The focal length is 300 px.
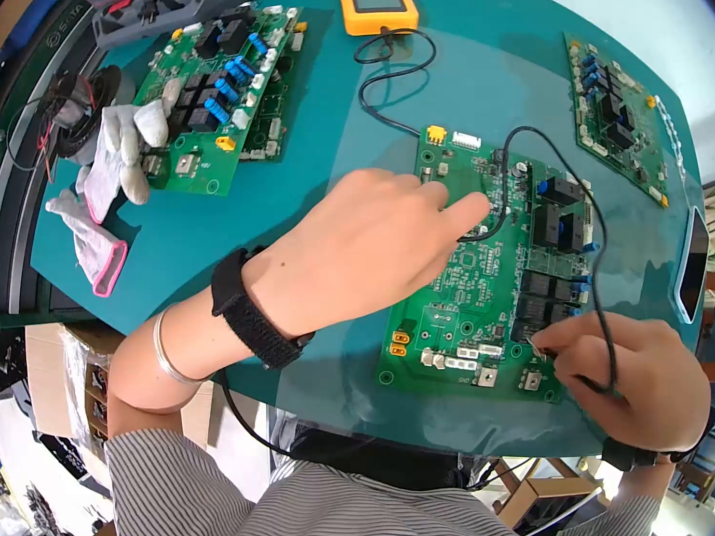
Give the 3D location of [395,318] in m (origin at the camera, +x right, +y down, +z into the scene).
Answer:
(0.028, 0.036, 0.212)

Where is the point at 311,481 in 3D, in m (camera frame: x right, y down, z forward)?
(-0.045, 0.224, 0.249)

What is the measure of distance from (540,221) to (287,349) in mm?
207

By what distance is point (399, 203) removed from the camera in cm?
15.2

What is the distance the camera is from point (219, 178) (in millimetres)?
187

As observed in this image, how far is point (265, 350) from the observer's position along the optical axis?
0.14m

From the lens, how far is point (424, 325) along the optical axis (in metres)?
0.21

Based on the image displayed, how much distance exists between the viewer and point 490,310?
0.21 m

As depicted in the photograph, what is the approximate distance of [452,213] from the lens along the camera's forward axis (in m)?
0.16

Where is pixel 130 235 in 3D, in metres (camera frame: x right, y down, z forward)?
(-0.224, -0.033, 0.228)

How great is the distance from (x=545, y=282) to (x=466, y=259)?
2.65 inches

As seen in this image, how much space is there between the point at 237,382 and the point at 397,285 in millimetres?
158

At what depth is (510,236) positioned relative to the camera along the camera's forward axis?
212 millimetres

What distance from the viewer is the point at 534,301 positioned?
19.4 centimetres

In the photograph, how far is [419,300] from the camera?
0.21 m
